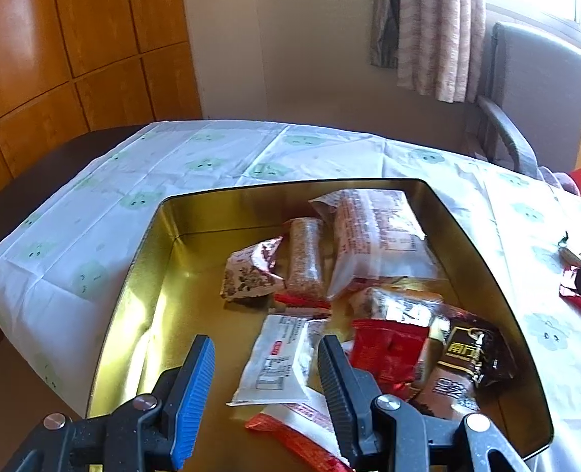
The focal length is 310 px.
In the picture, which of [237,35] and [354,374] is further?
[237,35]

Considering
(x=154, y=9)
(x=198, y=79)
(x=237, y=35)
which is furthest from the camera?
(x=198, y=79)

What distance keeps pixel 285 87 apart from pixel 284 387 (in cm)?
153.2

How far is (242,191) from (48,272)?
0.26 m

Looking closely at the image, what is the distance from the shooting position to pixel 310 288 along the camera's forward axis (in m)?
0.24

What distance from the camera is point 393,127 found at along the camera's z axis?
1.36 meters

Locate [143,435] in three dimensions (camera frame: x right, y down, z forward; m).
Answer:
(-0.037, 0.050, 0.061)

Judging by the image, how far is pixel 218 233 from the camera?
0.33 metres

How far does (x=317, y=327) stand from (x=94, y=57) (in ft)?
4.38

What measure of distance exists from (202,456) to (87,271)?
0.800 feet

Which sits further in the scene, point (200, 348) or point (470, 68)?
point (470, 68)

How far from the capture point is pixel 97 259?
31.1 cm

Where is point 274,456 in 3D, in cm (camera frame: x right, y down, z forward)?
(-0.8, 13.9, 16.1)

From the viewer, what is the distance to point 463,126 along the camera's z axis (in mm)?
1201

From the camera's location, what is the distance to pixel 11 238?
0.36 meters

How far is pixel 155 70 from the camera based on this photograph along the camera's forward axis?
4.185 ft

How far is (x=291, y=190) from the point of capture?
310mm

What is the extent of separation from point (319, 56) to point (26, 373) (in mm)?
1785

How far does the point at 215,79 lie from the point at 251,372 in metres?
1.72

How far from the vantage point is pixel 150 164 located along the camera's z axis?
49.4cm

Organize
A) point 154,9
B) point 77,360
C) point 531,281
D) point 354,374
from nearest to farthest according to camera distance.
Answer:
point 354,374 < point 77,360 < point 531,281 < point 154,9

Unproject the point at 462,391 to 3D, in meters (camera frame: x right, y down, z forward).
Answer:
(0.105, 0.089, 0.148)

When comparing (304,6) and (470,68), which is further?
(304,6)
